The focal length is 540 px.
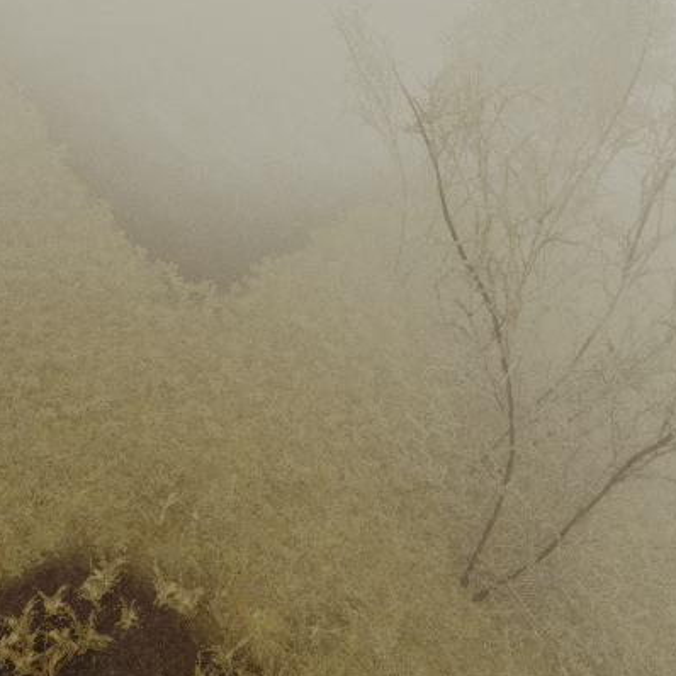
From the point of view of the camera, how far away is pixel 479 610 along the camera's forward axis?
14.5 metres

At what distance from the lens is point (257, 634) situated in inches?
498

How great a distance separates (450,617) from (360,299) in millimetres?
10398

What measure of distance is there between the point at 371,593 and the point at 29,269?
13759mm

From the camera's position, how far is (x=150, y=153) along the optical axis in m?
23.2

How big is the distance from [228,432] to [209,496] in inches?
80.6

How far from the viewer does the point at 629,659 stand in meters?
15.1

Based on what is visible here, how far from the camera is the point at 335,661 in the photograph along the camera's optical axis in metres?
12.9

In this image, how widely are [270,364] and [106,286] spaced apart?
20.1 feet

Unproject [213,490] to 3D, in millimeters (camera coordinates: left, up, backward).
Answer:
(3316, -3886, -14327)

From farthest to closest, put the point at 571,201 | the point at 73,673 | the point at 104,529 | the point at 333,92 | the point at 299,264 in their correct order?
the point at 333,92 → the point at 571,201 → the point at 299,264 → the point at 104,529 → the point at 73,673

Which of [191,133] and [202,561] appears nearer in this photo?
[202,561]

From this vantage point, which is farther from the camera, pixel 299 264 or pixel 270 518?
pixel 299 264

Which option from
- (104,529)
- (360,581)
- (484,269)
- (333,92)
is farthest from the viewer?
(333,92)

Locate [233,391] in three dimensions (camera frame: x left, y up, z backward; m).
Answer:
(3.23, -1.57, -16.45)

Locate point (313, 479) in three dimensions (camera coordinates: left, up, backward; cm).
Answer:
(77, -373, -1519)

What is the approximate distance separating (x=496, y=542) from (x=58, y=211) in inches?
702

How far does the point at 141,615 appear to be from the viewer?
39.6ft

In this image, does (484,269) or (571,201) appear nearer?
(484,269)

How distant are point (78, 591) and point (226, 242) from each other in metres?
13.0

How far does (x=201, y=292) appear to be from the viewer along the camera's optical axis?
1808 centimetres

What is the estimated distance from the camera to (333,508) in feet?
48.5

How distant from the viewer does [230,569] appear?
1328cm
